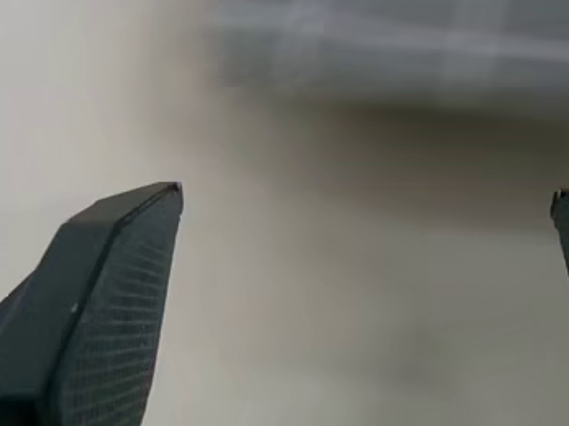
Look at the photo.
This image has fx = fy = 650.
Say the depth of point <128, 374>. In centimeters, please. approximately 7.7 cm
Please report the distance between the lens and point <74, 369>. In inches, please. approximately 2.5 in
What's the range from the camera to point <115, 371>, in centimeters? approximately 7.2 cm
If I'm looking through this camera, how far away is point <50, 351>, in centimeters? approximately 6.1 cm
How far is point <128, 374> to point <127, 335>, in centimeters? approximately 0.5 cm
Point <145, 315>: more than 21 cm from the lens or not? no
